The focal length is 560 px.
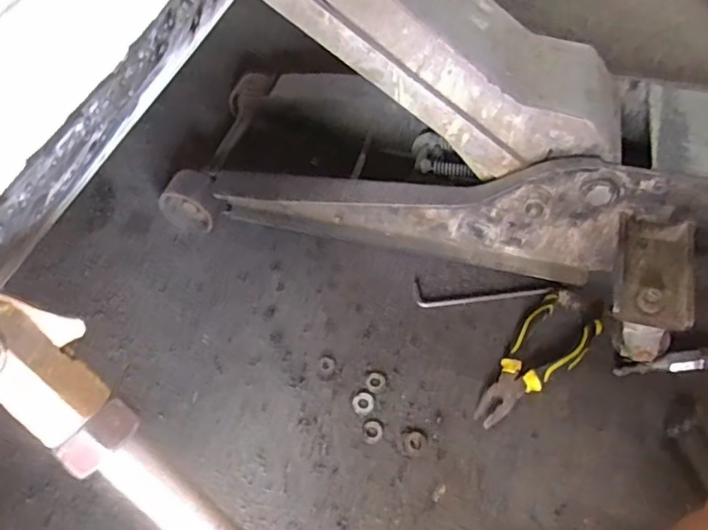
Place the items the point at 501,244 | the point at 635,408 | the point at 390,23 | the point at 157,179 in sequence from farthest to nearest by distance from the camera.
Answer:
the point at 157,179 → the point at 501,244 → the point at 635,408 → the point at 390,23

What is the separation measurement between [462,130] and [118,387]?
0.50 m

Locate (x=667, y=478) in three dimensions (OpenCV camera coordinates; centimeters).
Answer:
(33.1, 22.6, 58.8)

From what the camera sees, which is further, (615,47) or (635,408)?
(615,47)

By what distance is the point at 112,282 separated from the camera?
0.74m

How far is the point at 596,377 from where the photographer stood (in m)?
0.63

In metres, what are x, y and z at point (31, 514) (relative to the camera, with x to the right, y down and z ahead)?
(-0.314, 0.244, 0.543)

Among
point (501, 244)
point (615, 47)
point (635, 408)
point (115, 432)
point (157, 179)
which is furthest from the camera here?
point (615, 47)

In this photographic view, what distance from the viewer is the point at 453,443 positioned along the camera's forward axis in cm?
59.2

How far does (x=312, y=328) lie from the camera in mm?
680

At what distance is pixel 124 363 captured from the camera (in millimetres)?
685

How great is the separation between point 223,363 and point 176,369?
0.06 meters

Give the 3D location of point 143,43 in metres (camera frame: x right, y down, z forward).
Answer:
(-0.083, -0.088, 0.220)

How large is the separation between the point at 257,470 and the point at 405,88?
434mm

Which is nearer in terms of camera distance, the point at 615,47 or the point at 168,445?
the point at 168,445

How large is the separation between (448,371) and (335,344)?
0.14 m

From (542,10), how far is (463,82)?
0.74 metres

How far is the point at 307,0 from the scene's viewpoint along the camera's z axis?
556 mm

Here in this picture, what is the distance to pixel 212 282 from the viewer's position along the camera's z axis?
2.403 feet

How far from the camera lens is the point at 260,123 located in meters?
0.95

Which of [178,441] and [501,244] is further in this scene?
[501,244]

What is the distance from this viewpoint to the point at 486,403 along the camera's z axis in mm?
597

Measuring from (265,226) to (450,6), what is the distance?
1.193ft
